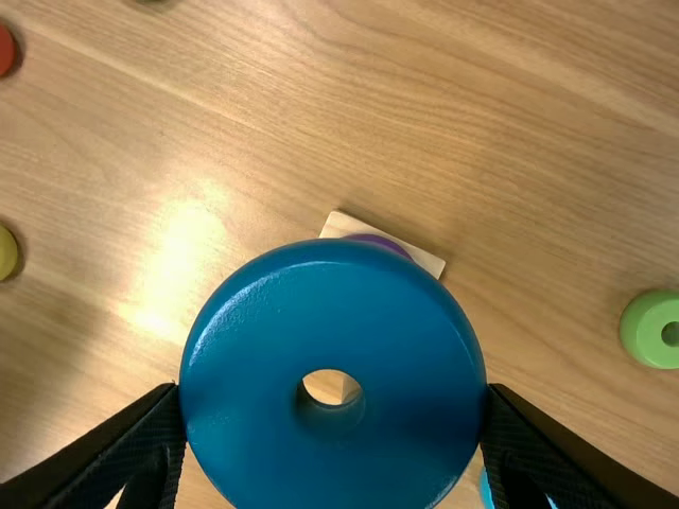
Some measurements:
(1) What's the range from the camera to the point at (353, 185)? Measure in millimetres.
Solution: 287 millimeters
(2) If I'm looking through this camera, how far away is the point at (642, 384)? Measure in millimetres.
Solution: 296 millimeters
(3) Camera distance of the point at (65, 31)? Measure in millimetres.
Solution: 283 millimeters
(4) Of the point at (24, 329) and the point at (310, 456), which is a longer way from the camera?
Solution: the point at (24, 329)
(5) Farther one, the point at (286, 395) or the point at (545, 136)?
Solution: the point at (545, 136)
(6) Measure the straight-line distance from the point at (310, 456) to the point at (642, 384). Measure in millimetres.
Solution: 316 millimeters
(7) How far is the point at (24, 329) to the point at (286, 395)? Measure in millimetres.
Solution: 324 millimeters
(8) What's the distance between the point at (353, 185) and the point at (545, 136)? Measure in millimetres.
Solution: 134 millimeters
